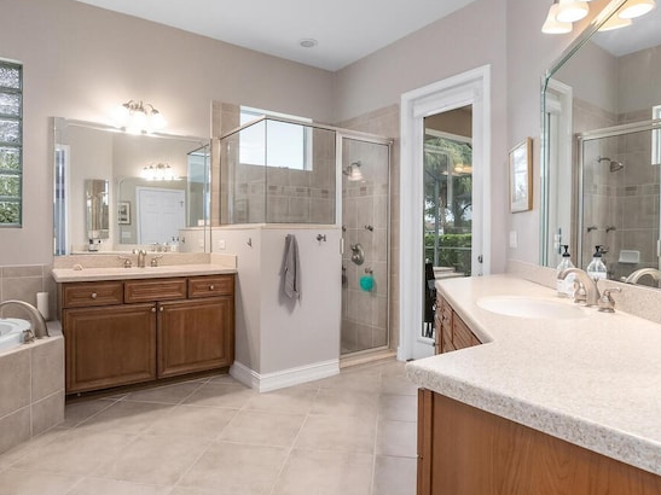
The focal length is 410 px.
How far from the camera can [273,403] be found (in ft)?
9.06

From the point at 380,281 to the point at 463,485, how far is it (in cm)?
291

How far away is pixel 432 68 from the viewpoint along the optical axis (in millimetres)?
3306

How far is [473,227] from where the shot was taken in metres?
3.13

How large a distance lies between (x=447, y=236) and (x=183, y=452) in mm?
2420

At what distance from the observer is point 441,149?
3430 millimetres

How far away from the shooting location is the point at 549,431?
670mm

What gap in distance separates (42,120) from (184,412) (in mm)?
2253

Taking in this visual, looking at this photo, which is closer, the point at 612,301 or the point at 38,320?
the point at 612,301

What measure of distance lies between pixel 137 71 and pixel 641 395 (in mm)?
3637

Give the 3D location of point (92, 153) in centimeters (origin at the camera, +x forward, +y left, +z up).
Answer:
(309, 180, 71)

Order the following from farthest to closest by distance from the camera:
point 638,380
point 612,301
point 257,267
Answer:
point 257,267 → point 612,301 → point 638,380

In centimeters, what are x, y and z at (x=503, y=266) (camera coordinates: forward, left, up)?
(283, -118, -12)

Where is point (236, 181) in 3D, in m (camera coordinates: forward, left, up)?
(3.37, 0.78, 0.55)

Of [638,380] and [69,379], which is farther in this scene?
[69,379]

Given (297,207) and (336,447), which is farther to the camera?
(297,207)

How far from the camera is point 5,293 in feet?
9.12

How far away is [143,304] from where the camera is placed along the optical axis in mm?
2852

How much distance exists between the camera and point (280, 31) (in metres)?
3.42

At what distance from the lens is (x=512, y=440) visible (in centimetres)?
75

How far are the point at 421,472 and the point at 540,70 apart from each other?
7.13ft

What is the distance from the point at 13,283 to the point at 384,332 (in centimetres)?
287

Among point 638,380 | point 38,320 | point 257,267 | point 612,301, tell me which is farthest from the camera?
point 257,267
